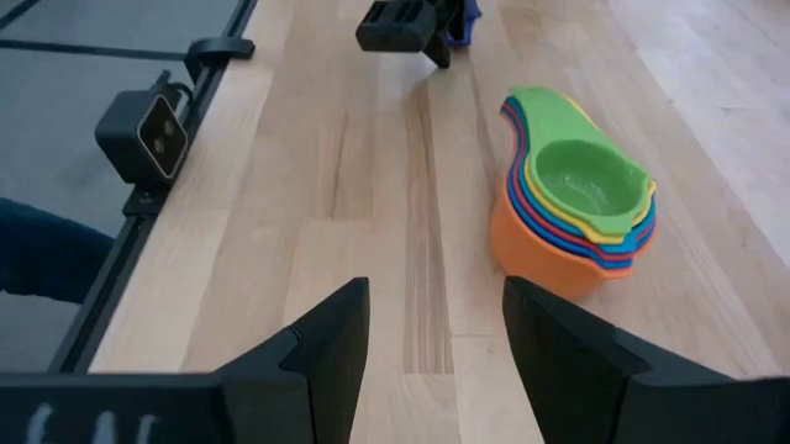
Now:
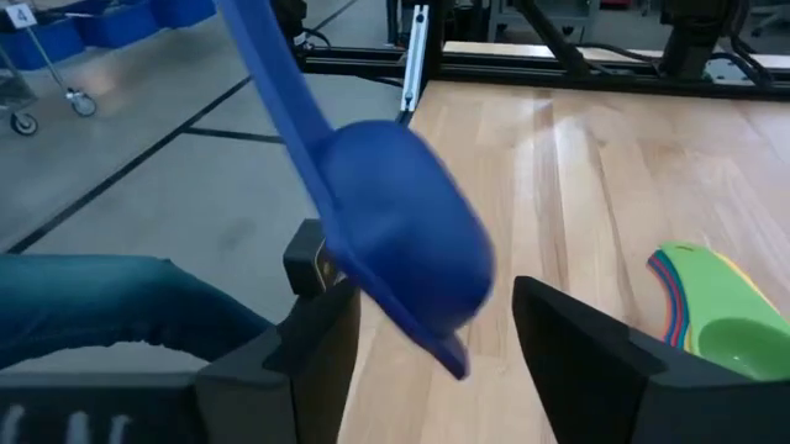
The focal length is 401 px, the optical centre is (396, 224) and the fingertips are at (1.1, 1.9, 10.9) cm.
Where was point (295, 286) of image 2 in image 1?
[124, 172]
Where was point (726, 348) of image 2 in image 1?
[558, 169]
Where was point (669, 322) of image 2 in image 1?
[514, 154]
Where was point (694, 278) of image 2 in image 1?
[536, 112]
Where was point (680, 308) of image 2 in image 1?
[524, 141]
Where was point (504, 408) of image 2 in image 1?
[370, 262]
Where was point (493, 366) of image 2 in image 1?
[360, 228]
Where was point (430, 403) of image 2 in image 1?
[294, 268]
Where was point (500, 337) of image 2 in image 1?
[368, 199]
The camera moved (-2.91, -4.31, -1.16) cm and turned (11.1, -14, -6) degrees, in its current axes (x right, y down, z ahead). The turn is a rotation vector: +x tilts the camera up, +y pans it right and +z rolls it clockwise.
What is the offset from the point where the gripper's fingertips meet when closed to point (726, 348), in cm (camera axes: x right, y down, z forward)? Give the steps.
Same point in image 1: (558, 169)
Lens distortion: small
Without the rotation = (558, 169) rotated by (-11.1, 14, 6) degrees = (688, 270)
Disparity in y = 270 - 348 = -78 px
Pixels from centre = 270 - 224 = 46 px
Depth = (focal length * move down - pixels from centre * move ahead) / disparity = (401 * (-4.31) - 46 * (-1.16)) / (-78) = (-1728.31 - (-53.36)) / (-78) = -1674.95 / (-78) = 21.5 cm
Right of the camera: about 17.9 cm
Down from the camera: about 6.7 cm
Offset = (right, down, depth) - fingertips = (17.9, 6.7, 21.5) - (1.1, 1.9, 10.9) = (16.8, 4.8, 10.6) cm
Would the fingertips close on that exact spot? no
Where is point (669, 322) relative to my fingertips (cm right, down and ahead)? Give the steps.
Same point in image 1: (514, 154)
Lens distortion: small
Without the rotation = (514, 154) rotated by (-11.1, 14, 6) degrees = (632, 249)
Disparity in y = 249 - 322 = -73 px
Pixels from centre = 249 - 224 = 25 px
Depth = (focal length * move down - pixels from centre * move ahead) / disparity = (401 * (-4.31) - 25 * (-1.16)) / (-73) = (-1728.31 - (-29)) / (-73) = -1699.31 / (-73) = 23.3 cm
Right of the camera = (x - centre x) * depth / focal length = (669 - 396) * 23.3 / 401 = 15.9 cm
Down from the camera = (y - centre y) * depth / focal length = (322 - 224) * 23.3 / 401 = 5.7 cm
Offset = (right, down, depth) - fingertips = (15.9, 5.7, 23.3) - (1.1, 1.9, 10.9) = (14.8, 3.8, 12.4) cm
Would the fingertips close on that exact spot? no
